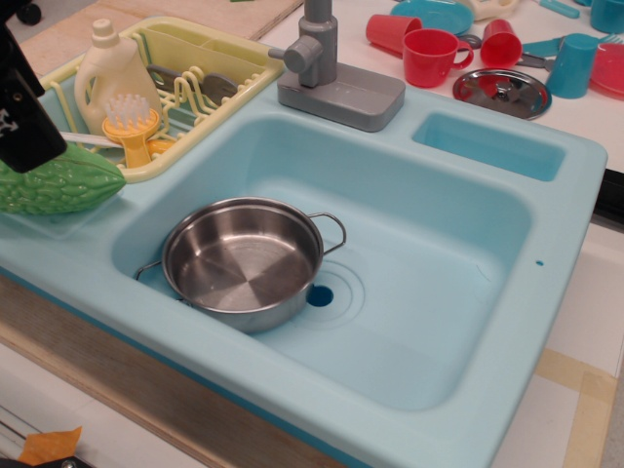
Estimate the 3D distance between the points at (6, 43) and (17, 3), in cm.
5.7
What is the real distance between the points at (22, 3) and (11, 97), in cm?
4.0
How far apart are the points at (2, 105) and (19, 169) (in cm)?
4.4
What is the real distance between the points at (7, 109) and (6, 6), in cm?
4.5
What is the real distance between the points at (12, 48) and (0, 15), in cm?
6.1
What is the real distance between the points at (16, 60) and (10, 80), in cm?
7.4
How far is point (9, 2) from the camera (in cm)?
24.6
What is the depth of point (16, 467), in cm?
26.0
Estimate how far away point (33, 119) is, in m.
0.26
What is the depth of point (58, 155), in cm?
28.3
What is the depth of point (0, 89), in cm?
24.1
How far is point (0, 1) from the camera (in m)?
0.24
